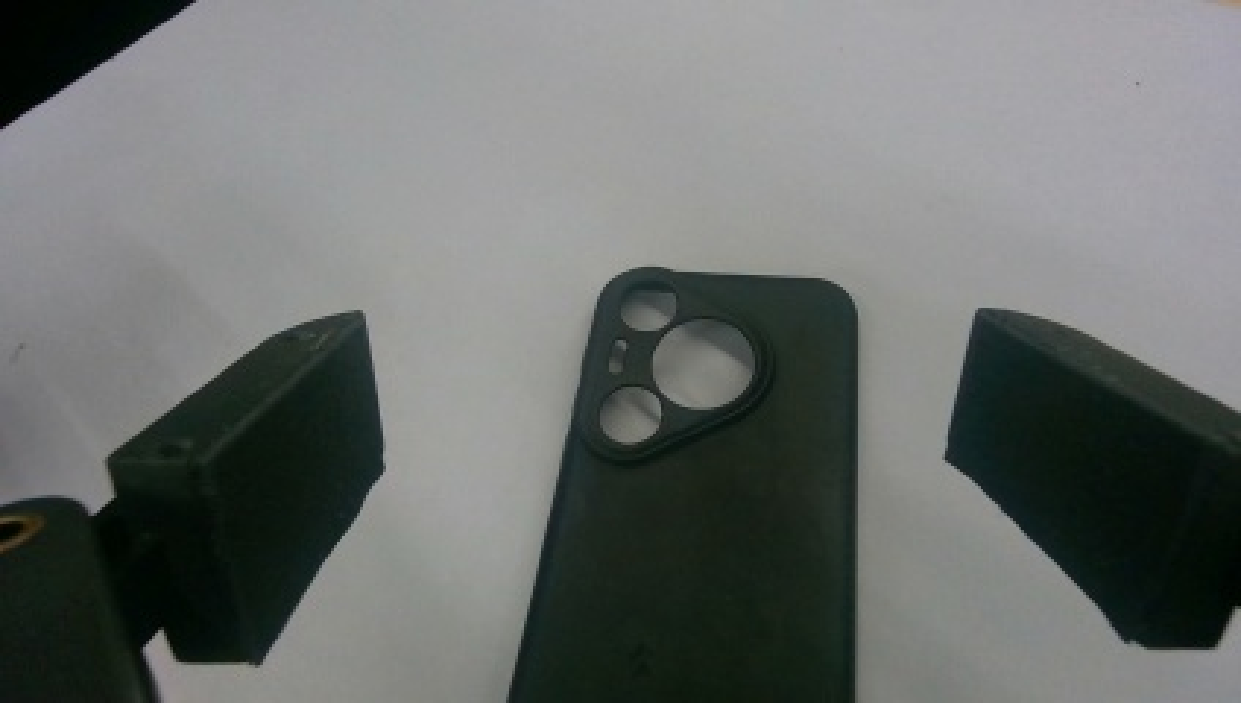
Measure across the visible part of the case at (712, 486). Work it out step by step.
Real size ~ 7.6 cm
Opposite edges: (558, 484), (856, 489)
Apparent size = sqrt((856 - 558)**2 + (489 - 484)**2) = 298 px
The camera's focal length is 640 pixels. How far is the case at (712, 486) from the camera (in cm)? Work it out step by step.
Depth = focal length * real size / apparent size = 640 * 7.6 / 298 = 16.3 cm
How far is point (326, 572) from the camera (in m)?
0.179
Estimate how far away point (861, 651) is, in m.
0.148
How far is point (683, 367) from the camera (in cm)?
18.8
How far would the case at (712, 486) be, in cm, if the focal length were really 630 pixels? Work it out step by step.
Depth = focal length * real size / apparent size = 630 * 7.6 / 298 = 16.1 cm
